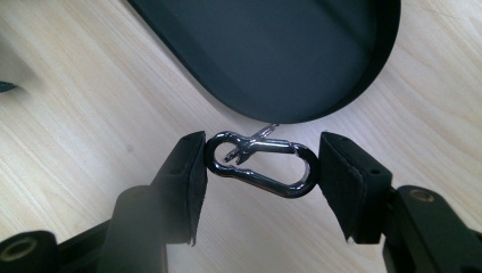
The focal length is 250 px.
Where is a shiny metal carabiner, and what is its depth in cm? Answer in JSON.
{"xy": [250, 145], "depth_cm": 9.3}
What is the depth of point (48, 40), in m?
0.20
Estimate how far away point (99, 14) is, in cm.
20.2
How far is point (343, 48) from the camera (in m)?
0.20
